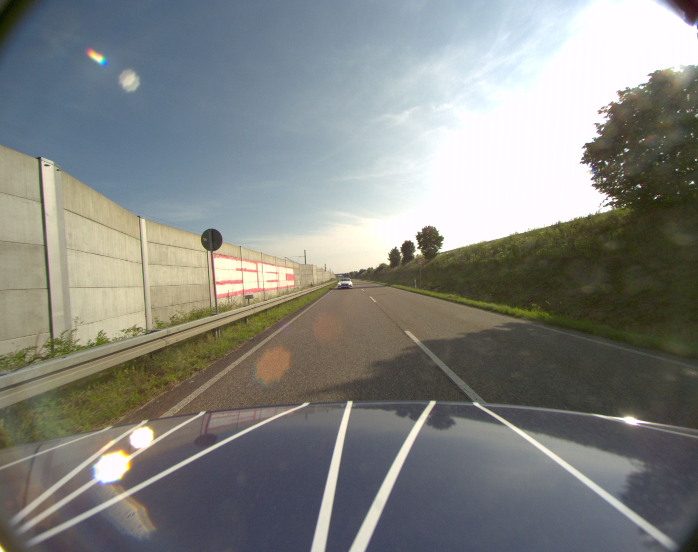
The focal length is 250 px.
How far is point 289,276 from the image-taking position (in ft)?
120

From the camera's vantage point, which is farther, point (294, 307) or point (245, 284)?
point (245, 284)

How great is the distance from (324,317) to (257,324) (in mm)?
2678

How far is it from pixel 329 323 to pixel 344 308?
4.03 m

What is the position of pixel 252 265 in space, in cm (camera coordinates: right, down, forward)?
(-901, -124, 2268)

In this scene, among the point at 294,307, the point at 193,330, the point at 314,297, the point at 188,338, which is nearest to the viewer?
the point at 188,338

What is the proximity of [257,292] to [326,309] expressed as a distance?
43.6 ft

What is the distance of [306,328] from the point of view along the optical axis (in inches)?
321

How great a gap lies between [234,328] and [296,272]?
111 feet

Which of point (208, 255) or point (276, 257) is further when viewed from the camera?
point (276, 257)

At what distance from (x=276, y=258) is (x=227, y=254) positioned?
12.4m

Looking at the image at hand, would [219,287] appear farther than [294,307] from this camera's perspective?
Yes

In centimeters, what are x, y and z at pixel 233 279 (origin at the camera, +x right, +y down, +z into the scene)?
(-899, 10, 1884)

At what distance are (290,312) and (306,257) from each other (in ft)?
142

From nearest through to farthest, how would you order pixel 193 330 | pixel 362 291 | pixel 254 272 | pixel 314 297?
pixel 193 330 < pixel 314 297 < pixel 254 272 < pixel 362 291

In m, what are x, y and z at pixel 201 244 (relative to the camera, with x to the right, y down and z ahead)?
(-3.91, -0.91, 6.43)

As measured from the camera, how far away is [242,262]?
20.7 meters

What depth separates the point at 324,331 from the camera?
770 centimetres

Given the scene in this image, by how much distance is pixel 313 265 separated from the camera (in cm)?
5015

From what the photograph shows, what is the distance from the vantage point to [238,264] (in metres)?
20.0

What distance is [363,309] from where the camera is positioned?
12.2 metres

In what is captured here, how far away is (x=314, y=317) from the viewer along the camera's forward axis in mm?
10249

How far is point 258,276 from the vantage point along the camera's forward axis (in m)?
24.1
